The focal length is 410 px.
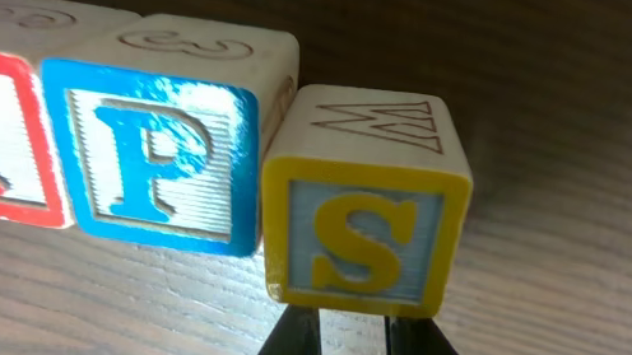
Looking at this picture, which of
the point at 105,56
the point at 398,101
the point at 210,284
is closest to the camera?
the point at 105,56

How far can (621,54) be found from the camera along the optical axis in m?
0.071

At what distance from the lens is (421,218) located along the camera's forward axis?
5.9 cm

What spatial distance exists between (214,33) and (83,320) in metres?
0.108

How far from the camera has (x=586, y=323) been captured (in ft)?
0.347

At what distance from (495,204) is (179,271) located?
84 mm

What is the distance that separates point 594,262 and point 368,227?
7.0cm

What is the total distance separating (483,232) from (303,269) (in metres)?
0.051

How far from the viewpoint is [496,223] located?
94 mm

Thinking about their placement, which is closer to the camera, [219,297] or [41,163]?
[41,163]

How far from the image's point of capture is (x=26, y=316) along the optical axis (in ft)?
0.449

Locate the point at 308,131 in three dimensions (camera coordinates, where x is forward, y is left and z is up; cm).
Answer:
(6.4, 0.1, 0.7)

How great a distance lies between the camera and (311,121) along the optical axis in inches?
2.63

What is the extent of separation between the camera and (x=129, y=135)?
59 millimetres

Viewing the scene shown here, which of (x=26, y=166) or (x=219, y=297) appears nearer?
(x=26, y=166)

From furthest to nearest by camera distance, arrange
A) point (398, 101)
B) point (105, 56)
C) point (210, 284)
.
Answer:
1. point (210, 284)
2. point (398, 101)
3. point (105, 56)

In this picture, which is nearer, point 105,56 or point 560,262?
point 105,56

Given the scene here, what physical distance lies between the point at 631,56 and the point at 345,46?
0.053m

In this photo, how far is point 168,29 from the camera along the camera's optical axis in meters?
0.070

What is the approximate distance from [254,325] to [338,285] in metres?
0.066

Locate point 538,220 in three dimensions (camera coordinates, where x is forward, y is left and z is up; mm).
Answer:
(92, -51, -10)

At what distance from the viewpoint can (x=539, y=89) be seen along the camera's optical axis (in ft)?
0.252

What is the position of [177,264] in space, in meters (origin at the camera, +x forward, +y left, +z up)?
(0.115, 0.037, -0.023)
